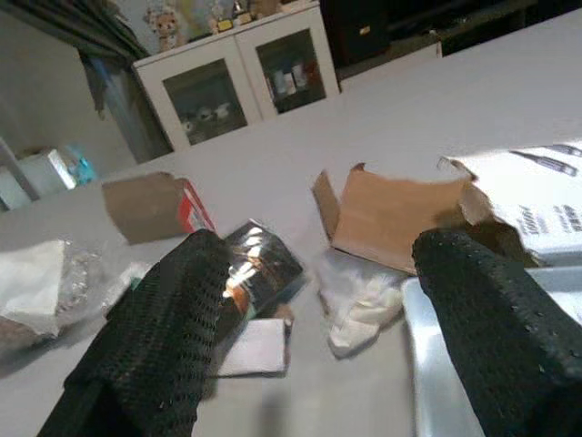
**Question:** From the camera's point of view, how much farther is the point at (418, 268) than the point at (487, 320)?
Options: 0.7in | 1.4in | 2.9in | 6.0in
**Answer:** 1.4in

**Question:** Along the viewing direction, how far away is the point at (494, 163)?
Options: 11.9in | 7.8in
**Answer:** 7.8in

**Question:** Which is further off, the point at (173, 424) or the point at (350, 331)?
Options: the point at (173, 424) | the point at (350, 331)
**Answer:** the point at (350, 331)

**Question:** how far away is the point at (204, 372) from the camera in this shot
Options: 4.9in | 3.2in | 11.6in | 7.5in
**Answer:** 3.2in

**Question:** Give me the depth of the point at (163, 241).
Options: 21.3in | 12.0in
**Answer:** 12.0in

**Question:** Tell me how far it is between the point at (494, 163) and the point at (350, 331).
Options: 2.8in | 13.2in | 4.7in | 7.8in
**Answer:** 4.7in

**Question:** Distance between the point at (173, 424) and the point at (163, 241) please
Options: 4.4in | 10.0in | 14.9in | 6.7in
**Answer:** 10.0in

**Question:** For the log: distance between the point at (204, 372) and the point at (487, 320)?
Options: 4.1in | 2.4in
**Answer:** 2.4in

